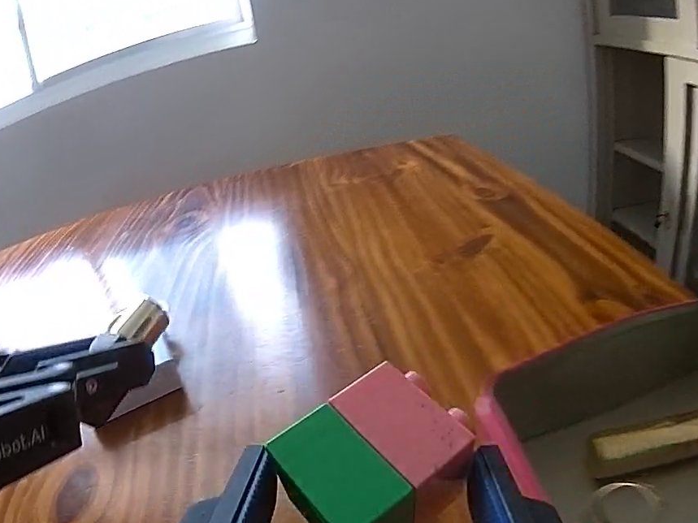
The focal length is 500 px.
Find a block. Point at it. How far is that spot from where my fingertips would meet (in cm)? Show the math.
Where the fingertips would meet: pixel (373, 469), depth ≈ 12.9 cm
Block: pixel (413, 434), depth ≈ 11.1 cm
Ahead = object depth - fingertip depth = 11.1 - 12.9 = -1.8 cm
Right of the fingertips ≈ 0.9 cm
Down from the fingertips ≈ -1.3 cm
Total distance = √(ahead² + right² + down²) = √((-1.8)² + 0.9² + (-1.3)²) = 2.4 cm
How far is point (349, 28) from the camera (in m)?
1.14
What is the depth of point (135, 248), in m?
0.59
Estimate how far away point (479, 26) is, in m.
1.17
